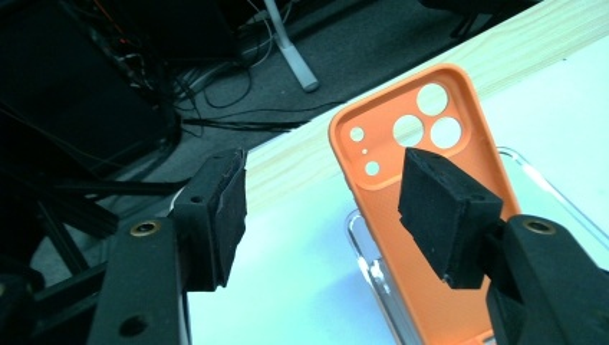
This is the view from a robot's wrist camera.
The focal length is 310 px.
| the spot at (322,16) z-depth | 1.654 meters |
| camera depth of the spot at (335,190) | 0.268 meters |
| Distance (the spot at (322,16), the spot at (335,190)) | 1.626 meters |
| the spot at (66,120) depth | 1.093 meters |
